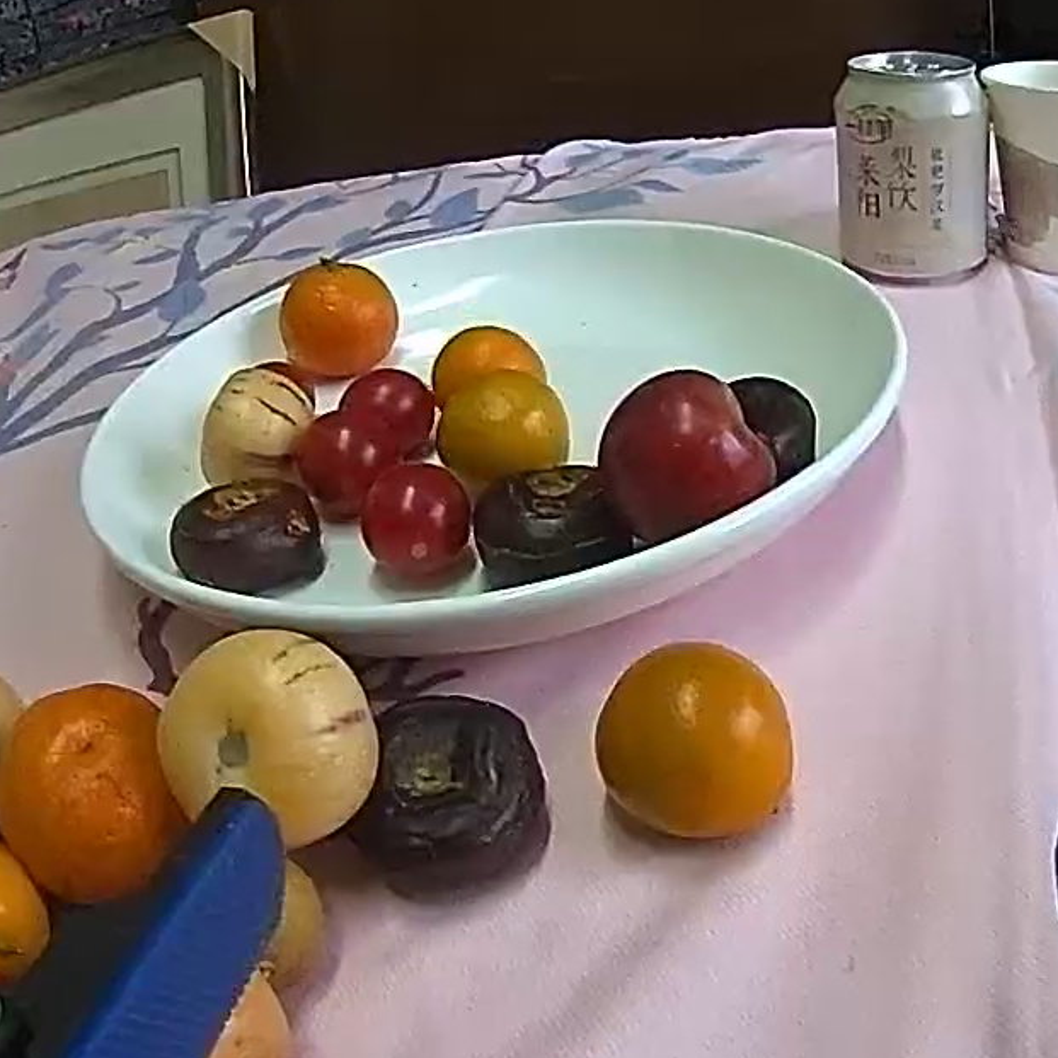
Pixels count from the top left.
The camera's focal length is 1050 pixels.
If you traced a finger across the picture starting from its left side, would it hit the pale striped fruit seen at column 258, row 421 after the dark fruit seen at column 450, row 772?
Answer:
no
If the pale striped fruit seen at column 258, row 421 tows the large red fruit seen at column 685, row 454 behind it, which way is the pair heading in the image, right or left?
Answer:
left
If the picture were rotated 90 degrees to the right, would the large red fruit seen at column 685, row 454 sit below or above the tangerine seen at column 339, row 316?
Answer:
below
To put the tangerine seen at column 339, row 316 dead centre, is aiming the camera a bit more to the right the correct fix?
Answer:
no
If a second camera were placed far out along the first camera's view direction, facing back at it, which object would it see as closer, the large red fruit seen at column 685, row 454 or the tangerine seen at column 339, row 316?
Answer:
the tangerine
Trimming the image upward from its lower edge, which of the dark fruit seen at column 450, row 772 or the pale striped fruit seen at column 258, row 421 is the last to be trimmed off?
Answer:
the pale striped fruit
